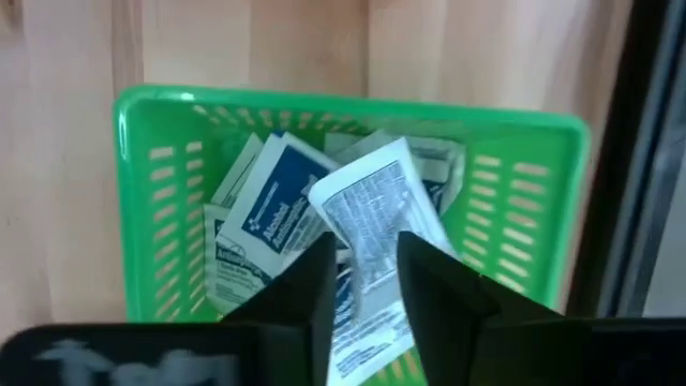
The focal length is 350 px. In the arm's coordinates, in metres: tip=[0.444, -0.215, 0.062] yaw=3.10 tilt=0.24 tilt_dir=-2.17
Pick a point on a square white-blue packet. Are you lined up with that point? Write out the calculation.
Square white-blue packet: pixel (377, 229)
Where the gripper would land: (369, 244)
Error right in the picture ≈ 0.003 m
Error up in the picture ≈ 0.004 m
Picture right, in the arm's axes = (cos(yaw), sin(yaw)) = (cos(3.10), sin(3.10)) = (-0.999, 0.042)
Picture up, in the arm's axes = (-sin(yaw), cos(yaw)) = (-0.042, -0.999)
Move = error right * picture right + error up * picture up = 0.003 * (-0.999, 0.042) + 0.004 * (-0.042, -0.999) = (-0.003, -0.004) m
Goal = tip + move = (0.444, -0.215) + (-0.003, -0.004) = (0.441, -0.219) m
Length of the move = sqrt((-0.003)^2 + (-0.004)^2) = 0.005 m
Lined up (within 0.02 m)? 0.005 < 0.02, so yes
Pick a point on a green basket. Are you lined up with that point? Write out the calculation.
Green basket: pixel (145, 204)
Where the gripper would land: (369, 244)
Error right in the picture ≈ -0.071 m
Error up in the picture ≈ 0.015 m
Picture right, in the arm's axes = (cos(yaw), sin(yaw)) = (cos(3.10), sin(3.10)) = (-0.999, 0.042)
Picture up, in the arm's axes = (-sin(yaw), cos(yaw)) = (-0.042, -0.999)
Move = error right * picture right + error up * picture up = -0.071 * (-0.999, 0.042) + 0.015 * (-0.042, -0.999) = (0.070, -0.018) m
Goal = tip + move = (0.444, -0.215) + (0.070, -0.018) = (0.514, -0.233) m
Length of the move = sqrt(0.070^2 + (-0.018)^2) = 0.072 m
Lined up (within 0.02 m)? 0.072 >= 0.02, so no
